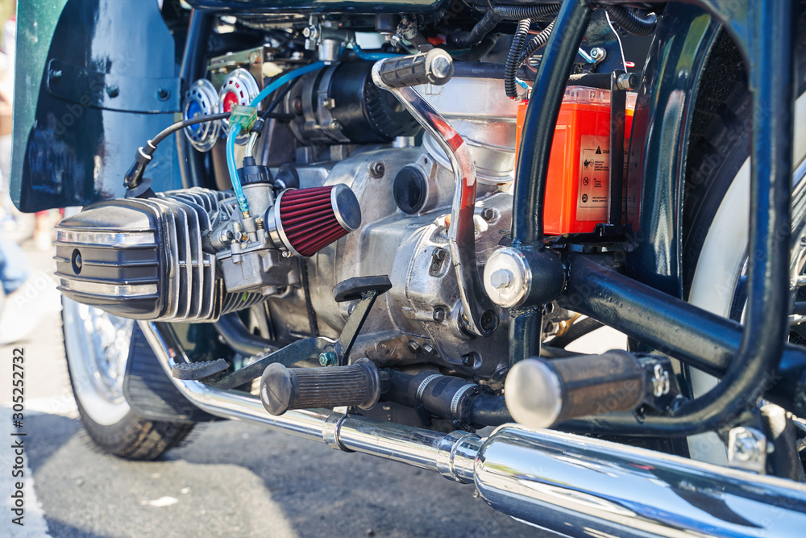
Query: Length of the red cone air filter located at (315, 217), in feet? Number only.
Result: 0.3
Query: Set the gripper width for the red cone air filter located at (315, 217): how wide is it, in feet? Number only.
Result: 0.2
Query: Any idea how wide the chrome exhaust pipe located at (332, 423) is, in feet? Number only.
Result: 0.1
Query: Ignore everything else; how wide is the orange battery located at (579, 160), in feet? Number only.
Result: 0.4
